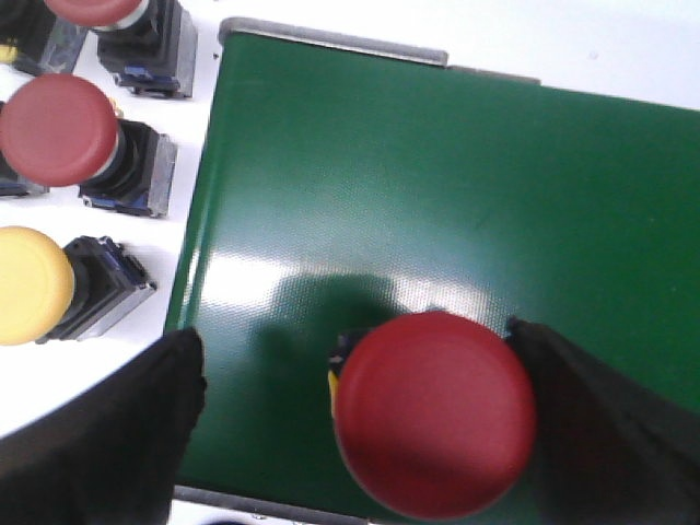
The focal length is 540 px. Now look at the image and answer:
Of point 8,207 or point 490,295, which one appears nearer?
point 490,295

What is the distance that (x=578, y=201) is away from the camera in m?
0.183

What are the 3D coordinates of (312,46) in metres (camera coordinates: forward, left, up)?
(0.187, 0.013, 0.067)

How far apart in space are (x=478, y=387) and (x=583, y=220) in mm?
108

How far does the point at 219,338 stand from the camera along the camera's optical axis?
17.8cm

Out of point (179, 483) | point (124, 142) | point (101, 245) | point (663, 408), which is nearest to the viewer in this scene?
point (663, 408)

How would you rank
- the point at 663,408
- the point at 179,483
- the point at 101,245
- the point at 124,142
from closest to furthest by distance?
the point at 663,408, the point at 179,483, the point at 124,142, the point at 101,245

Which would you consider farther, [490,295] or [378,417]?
[490,295]

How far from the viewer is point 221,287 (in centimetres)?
18.0

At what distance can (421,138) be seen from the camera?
185 mm

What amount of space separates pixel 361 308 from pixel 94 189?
114mm

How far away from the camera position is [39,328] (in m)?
0.174

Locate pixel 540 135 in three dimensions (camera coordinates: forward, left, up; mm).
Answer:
(185, -65, 36)

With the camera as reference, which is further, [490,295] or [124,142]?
[124,142]

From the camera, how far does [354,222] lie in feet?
0.598

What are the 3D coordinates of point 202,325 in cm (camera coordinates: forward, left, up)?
(17.9, 4.9, -2.8)

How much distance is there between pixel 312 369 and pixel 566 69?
191 mm

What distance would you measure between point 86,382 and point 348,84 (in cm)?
17.7

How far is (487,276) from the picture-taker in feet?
0.592

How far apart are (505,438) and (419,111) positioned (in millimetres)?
120

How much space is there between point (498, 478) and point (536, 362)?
0.071 feet

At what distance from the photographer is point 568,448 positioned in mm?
90

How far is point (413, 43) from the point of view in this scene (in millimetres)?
263
